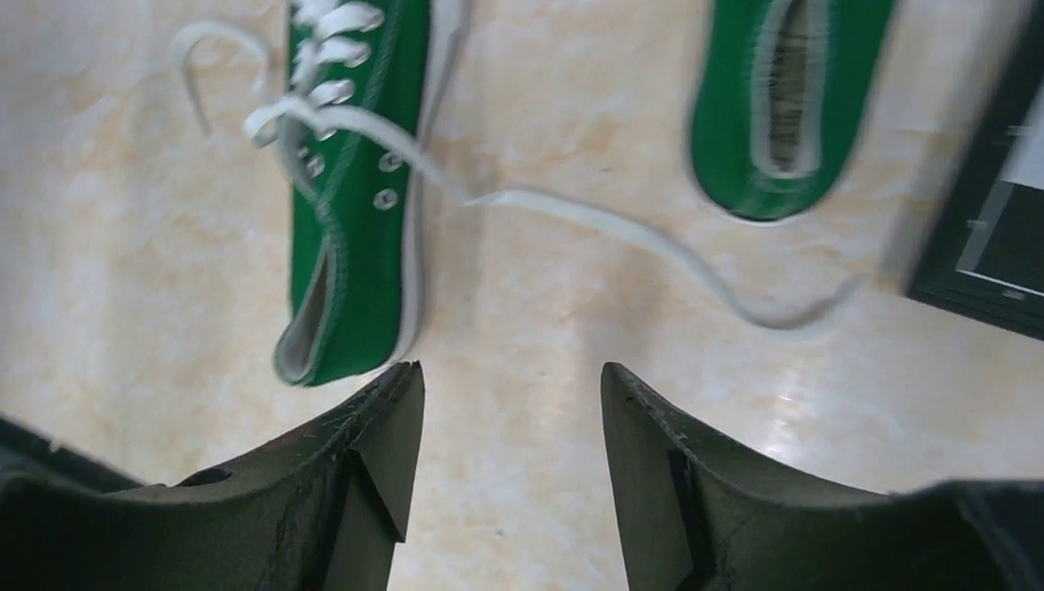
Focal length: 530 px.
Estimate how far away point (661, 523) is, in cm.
8.5
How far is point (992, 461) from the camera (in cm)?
21.8
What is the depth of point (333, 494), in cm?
7.8
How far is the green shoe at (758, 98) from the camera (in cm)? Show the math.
Real size ≈ 5.8 cm
Edge pixels: (702, 87), (860, 118)
Apparent size = √((860 - 702)² + (118 - 87)²) = 161 px
Distance from the camera = focal length × real size / apparent size = 530 × 5.8 / 161 = 19.1 cm
